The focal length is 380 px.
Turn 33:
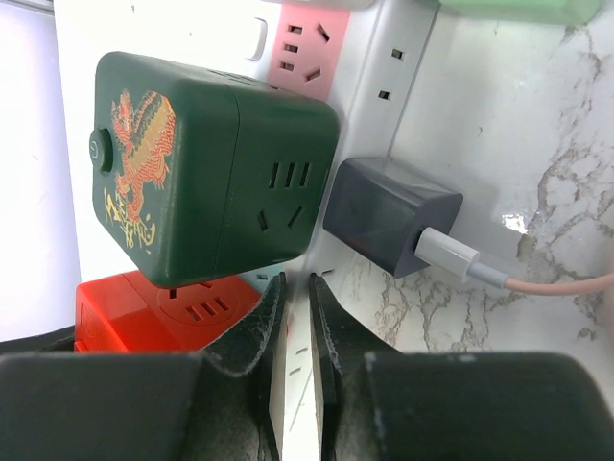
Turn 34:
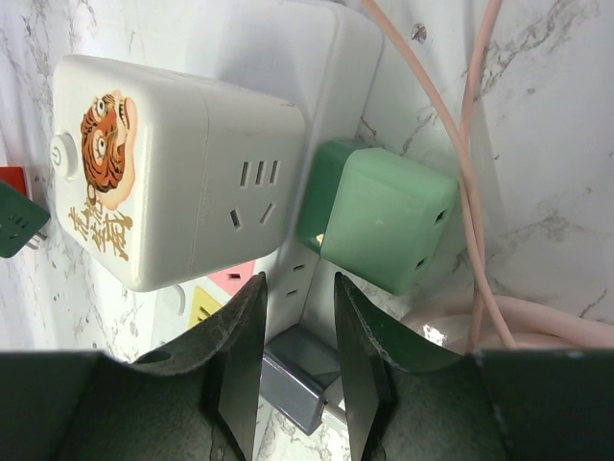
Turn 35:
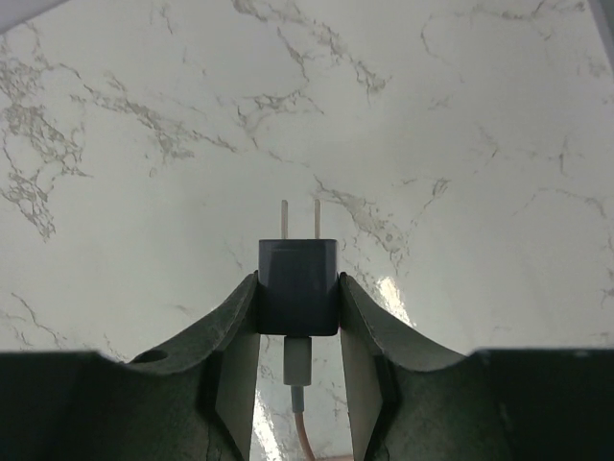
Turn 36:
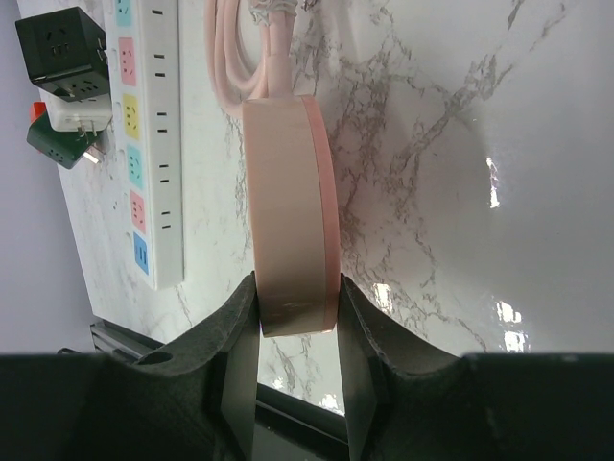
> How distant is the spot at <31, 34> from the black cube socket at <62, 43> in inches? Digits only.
1.1
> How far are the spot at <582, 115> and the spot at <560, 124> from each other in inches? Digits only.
0.2
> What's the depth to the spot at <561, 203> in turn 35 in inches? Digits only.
8.7
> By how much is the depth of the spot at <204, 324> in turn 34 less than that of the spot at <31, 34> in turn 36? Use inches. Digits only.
9.4
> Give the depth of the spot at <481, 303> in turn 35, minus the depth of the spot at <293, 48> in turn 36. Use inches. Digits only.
1.2
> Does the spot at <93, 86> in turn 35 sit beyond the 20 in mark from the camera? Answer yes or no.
No
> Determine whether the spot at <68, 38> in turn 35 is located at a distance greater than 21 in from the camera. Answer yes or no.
No
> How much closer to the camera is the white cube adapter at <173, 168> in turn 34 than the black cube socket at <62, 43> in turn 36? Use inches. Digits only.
9.7
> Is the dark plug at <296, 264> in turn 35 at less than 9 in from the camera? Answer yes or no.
Yes
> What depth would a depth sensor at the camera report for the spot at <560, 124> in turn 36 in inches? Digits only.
4.6
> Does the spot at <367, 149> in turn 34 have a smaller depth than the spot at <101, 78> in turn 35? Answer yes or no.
Yes
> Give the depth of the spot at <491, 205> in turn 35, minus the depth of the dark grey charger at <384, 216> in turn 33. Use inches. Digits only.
4.4
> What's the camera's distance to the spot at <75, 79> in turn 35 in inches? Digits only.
9.7
